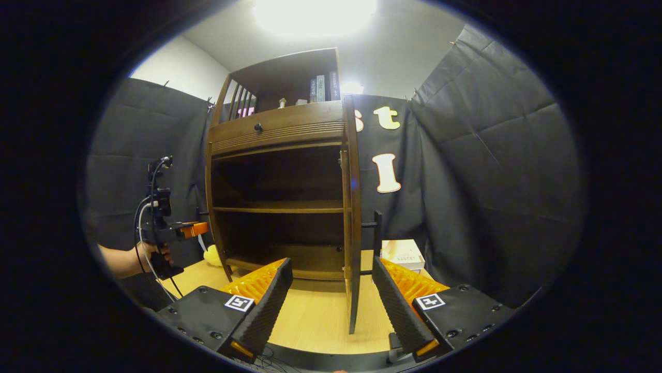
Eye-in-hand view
* **deeper of the spot at (310, 195) and the spot at (323, 302):** The spot at (310, 195)
* **Euclidean the spot at (309, 229)–the spot at (229, 226):** 17.3 in
* **camera range to the spot at (285, 123):** 19.0 in
* **depth reading for the spot at (309, 229):** 36.1 in
* **camera range to the spot at (341, 137):** 18.2 in
* **farthest of the spot at (229, 226) and the spot at (426, 89):** The spot at (426, 89)
* **the spot at (285, 123) ↔ the spot at (310, 195) distance:** 18.8 in
